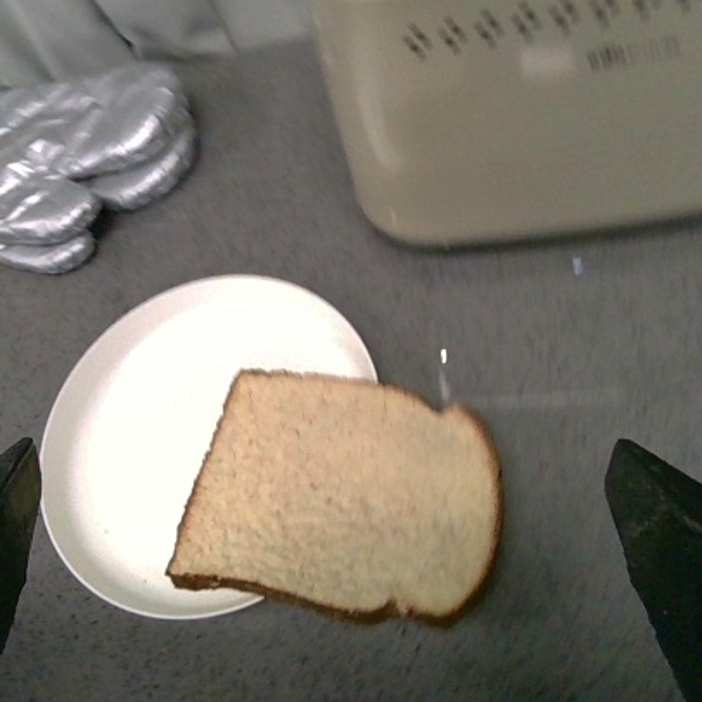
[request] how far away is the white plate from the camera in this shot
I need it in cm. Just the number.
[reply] 37.5
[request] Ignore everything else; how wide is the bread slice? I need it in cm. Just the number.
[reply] 13.3
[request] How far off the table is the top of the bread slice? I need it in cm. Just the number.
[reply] 3.3
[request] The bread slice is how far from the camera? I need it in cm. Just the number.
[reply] 29.1
